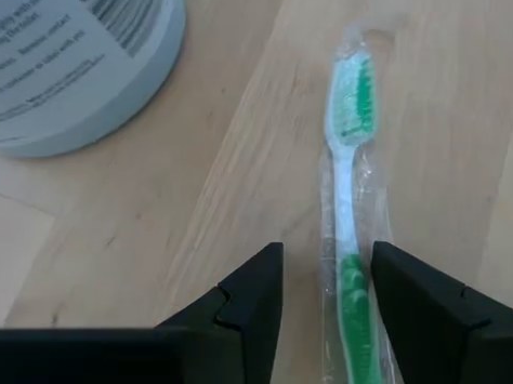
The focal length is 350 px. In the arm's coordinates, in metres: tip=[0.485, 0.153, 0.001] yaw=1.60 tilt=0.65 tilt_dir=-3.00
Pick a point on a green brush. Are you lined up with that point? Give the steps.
Green brush: at (347, 200)
Where the gripper would land if it went straight down: (326, 253)
Error right in the picture ~ 0.007 m
Error up in the picture ~ 0.015 m
Picture right, in the arm's axes = (cos(yaw), sin(yaw)) = (cos(1.60), sin(1.60)) = (-0.029, 1.000)
Picture up, in the arm's axes = (-sin(yaw), cos(yaw)) = (-1.000, -0.029)
Move = error right * picture right + error up * picture up = 0.007 * (-0.029, 1.000) + 0.015 * (-1.000, -0.029) = (-0.015, 0.007) m
New position = tip + move = (0.485, 0.153) + (-0.015, 0.007) = (0.470, 0.160) m
Distance to move = sqrt((-0.015)**2 + 0.007**2) = 0.017 m
Lined up (within 0.02 m)? 0.017 < 0.02, so yes
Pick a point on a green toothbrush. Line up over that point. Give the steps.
Green toothbrush: at (350, 179)
Where the gripper would land if it went straight down: (326, 253)
Error right in the picture ~ 0.008 m
Error up in the picture ~ 0.023 m
Picture right, in the arm's axes = (cos(yaw), sin(yaw)) = (cos(1.60), sin(1.60)) = (-0.029, 1.000)
Picture up, in the arm's axes = (-sin(yaw), cos(yaw)) = (-1.000, -0.029)
Move = error right * picture right + error up * picture up = 0.008 * (-0.029, 1.000) + 0.023 * (-1.000, -0.029) = (-0.023, 0.007) m
New position = tip + move = (0.485, 0.153) + (-0.023, 0.007) = (0.462, 0.160) m
Distance to move = sqrt((-0.023)**2 + 0.007**2) = 0.024 m
Lined up before moving (within 0.02 m)? 0.024 >= 0.02, so no
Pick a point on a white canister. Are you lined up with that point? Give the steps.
White canister: at (53, 60)
Where the gripper would land if it went straight down: (326, 253)
Error right in the picture ~ -0.069 m
Error up in the picture ~ 0.045 m
Picture right, in the arm's axes = (cos(yaw), sin(yaw)) = (cos(1.60), sin(1.60)) = (-0.029, 1.000)
Picture up, in the arm's axes = (-sin(yaw), cos(yaw)) = (-1.000, -0.029)
Move = error right * picture right + error up * picture up = -0.069 * (-0.029, 1.000) + 0.045 * (-1.000, -0.029) = (-0.043, -0.070) m
New position = tip + move = (0.485, 0.153) + (-0.043, -0.070) = (0.442, 0.083) m
Distance to move = sqrt((-0.043)**2 + (-0.070)**2) = 0.082 m
Lined up (within 0.02 m)? 0.082 >= 0.02, so no
